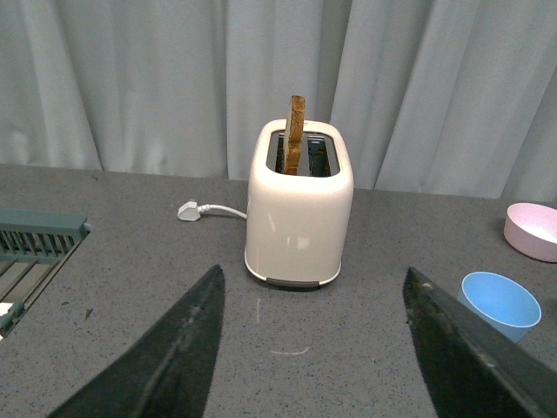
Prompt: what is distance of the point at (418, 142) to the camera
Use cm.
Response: 65.1 cm

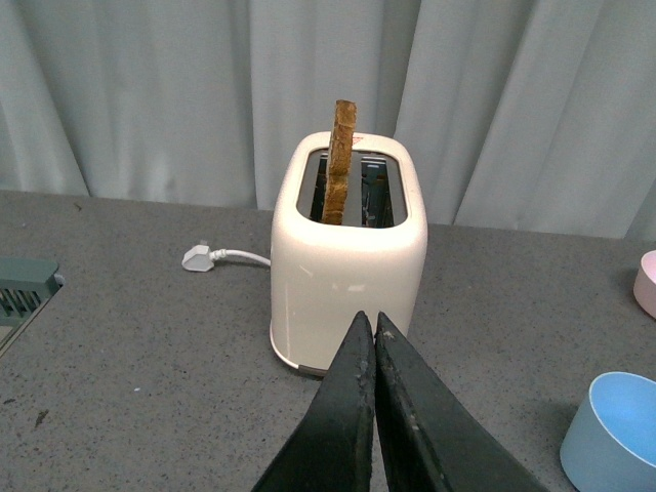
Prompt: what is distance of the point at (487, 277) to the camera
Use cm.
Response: 53.3 cm

